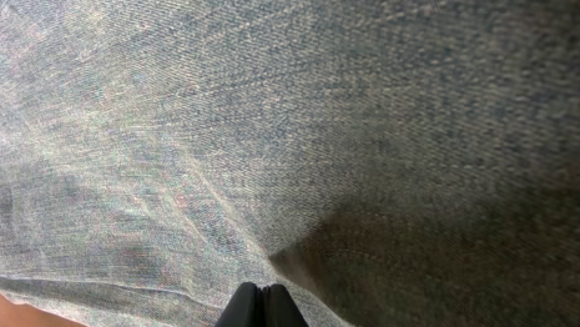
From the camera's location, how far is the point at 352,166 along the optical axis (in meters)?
0.092

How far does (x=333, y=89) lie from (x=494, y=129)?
1.22 inches

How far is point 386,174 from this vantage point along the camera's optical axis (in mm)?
89

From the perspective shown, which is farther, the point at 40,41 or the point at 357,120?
the point at 40,41

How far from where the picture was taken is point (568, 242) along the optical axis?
0.252 feet

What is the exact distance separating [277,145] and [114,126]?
0.060 metres

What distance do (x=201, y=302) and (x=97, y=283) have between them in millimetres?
66

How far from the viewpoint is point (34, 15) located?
0.124 m

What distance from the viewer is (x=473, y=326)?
3.77 inches

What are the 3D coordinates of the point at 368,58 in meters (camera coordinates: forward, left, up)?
(0.080, -0.015, 0.021)

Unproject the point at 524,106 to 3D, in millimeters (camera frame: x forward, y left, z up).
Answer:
(71, -40, 10)

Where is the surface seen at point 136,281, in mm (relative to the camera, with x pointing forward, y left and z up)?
(164, 64, -49)

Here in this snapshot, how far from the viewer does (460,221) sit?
85 millimetres

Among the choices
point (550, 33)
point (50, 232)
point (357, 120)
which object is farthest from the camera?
point (50, 232)

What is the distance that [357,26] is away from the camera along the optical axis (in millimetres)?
78

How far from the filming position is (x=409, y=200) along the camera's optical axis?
8.9 cm

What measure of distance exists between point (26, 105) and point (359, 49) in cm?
13.3

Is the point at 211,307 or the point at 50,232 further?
the point at 50,232

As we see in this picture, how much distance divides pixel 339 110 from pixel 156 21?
5.3 centimetres

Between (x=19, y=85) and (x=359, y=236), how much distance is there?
0.136 metres

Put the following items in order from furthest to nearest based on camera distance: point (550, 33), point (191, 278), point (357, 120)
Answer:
point (191, 278) → point (357, 120) → point (550, 33)

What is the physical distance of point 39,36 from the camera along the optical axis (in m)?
0.128

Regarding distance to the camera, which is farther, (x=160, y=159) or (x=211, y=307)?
(x=211, y=307)
